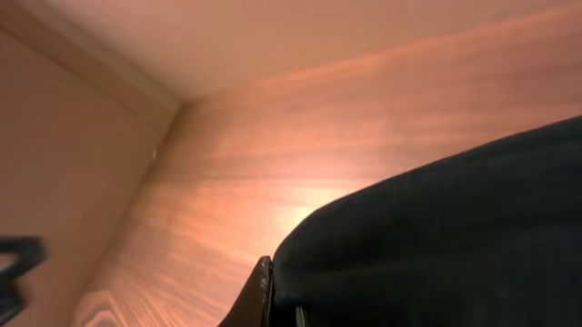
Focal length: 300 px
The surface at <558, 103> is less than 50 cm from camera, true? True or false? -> true
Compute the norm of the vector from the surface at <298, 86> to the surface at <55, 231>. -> 68.2 cm
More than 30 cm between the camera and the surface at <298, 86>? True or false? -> true
